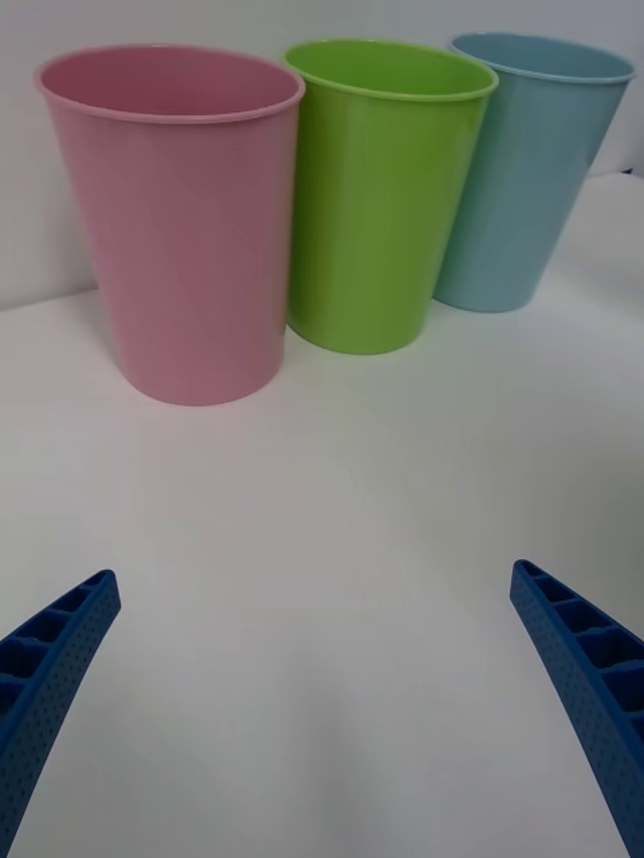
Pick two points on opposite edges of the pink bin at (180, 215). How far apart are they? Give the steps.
Physical size: about 25.7 cm
Edges: (145, 394), (173, 46)
Apparent size = sqrt((173 - 145)^2 + (394 - 46)^2) = 349 px
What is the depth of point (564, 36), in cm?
65.1
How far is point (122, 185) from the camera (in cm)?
30.1
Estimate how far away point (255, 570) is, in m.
0.316
